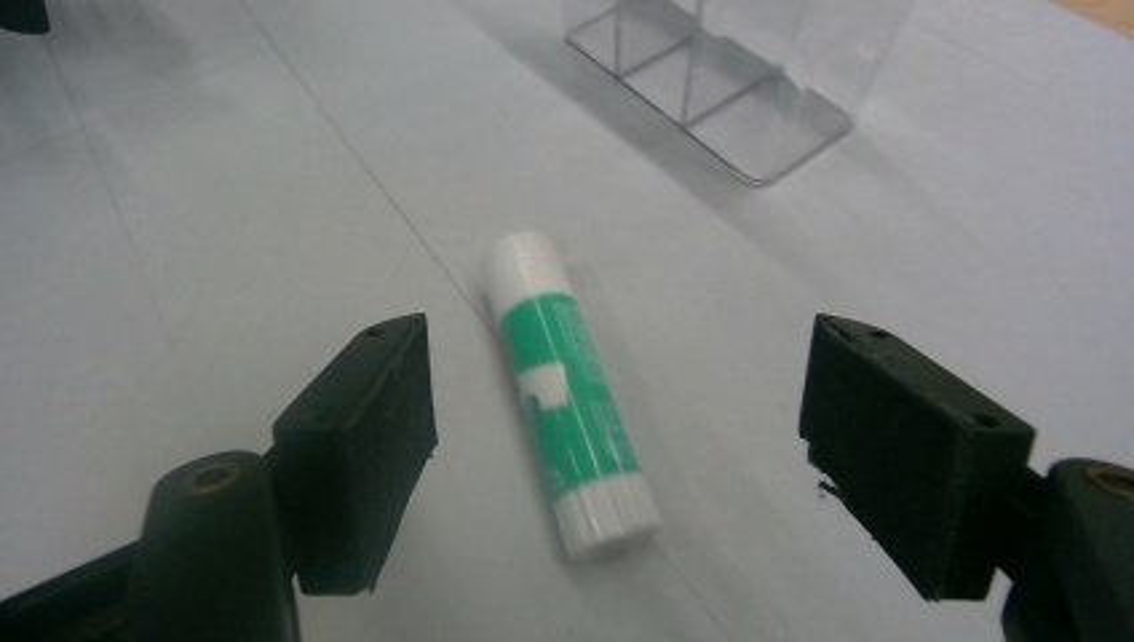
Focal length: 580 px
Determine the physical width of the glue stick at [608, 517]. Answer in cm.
2.2 centimeters

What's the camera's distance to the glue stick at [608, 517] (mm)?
139 millimeters

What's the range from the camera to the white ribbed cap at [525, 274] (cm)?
17.3 centimeters

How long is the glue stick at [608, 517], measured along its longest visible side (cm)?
9.4 centimeters

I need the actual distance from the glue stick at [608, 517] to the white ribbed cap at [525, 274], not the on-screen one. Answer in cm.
7.3 centimeters

